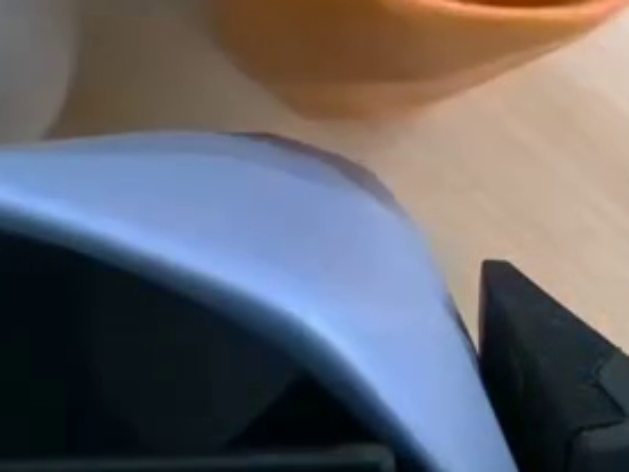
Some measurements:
Query: What's the range from the camera to the blue-grey mug located at x=85, y=329 in centimeters? Digits only.
Result: 12.6
Query: Guess how far the spot at pixel x=274, y=466 is from the lens. Give it in centimeters. Digits only.
Result: 3.6
Query: Camera-to-spot at pixel x=110, y=375 range in centimeters? Digits only.
Result: 13.1
